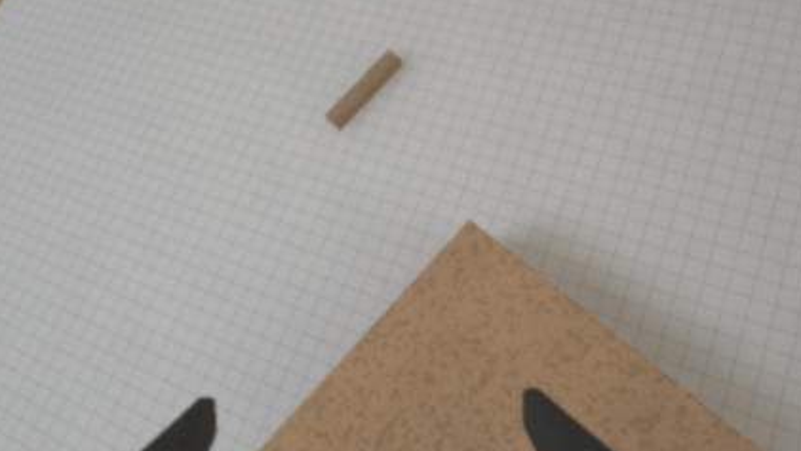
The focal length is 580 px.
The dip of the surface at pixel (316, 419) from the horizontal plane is 0 deg.
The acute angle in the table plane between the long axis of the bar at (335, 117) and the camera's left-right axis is 47 deg.
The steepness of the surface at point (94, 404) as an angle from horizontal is 0 deg.
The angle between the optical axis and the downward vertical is 21 deg.
